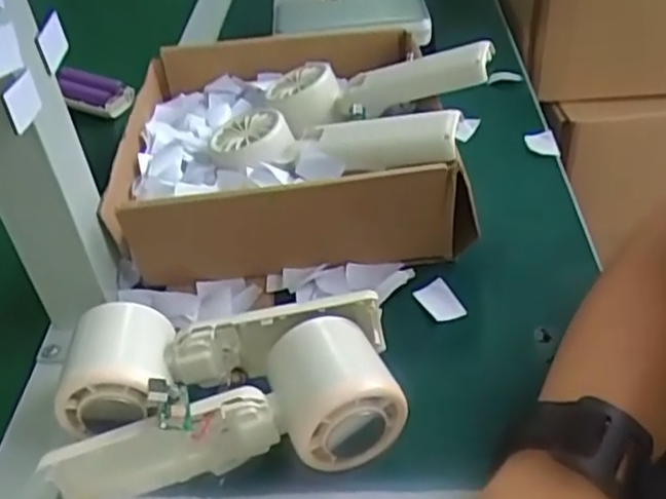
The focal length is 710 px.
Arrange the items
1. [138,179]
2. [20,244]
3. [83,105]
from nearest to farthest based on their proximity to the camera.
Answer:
1. [20,244]
2. [138,179]
3. [83,105]

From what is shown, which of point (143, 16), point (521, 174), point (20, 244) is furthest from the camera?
point (143, 16)

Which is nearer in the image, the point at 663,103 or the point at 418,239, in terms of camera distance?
the point at 418,239

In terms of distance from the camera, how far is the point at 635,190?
81.5cm

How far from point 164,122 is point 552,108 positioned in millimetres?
415

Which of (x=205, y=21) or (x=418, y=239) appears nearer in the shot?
(x=418, y=239)

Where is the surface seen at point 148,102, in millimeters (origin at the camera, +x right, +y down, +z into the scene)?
(-135, -108, 519)

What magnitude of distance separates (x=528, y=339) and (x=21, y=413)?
0.285 metres

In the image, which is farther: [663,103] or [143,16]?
[143,16]

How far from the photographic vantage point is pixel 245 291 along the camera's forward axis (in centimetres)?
43.5

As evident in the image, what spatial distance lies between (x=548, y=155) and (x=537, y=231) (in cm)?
8.3

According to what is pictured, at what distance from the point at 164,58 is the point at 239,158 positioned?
0.162 meters

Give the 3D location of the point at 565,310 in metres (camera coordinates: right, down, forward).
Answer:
(0.140, 0.037, 0.424)

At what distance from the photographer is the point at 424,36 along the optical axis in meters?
0.613

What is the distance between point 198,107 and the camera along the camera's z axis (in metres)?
0.524

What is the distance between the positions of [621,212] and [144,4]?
0.616 meters

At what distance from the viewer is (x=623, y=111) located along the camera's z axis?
2.356ft

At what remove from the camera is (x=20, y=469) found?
35.6cm

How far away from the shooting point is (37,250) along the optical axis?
397 mm

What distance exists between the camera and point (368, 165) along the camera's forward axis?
43.1cm

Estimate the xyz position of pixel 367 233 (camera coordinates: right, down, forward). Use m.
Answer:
(0.021, -0.010, 0.427)

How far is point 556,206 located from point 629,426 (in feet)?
0.805

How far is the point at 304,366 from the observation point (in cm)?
33.0
